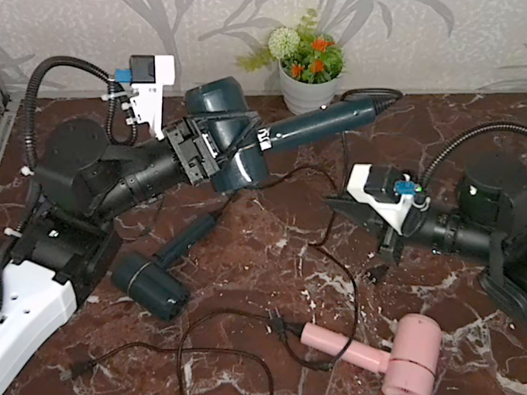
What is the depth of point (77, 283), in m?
0.533
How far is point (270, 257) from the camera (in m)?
0.986
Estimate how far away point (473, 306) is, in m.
0.930
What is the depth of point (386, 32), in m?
1.165
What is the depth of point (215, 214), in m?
1.028
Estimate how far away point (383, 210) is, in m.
0.581
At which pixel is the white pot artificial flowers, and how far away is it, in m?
(310, 64), 1.077 m
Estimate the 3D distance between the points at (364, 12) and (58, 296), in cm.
84.0
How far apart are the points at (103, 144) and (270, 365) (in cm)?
51.6
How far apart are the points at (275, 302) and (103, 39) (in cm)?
62.4
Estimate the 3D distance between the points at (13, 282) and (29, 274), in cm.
1.4
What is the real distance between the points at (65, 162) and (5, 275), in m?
0.116
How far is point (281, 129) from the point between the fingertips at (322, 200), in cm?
11.2
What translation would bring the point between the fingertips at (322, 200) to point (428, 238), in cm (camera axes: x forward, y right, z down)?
-7.5, 10.2, 3.2
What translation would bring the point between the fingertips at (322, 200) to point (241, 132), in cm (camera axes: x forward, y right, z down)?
-7.6, -9.6, -8.0
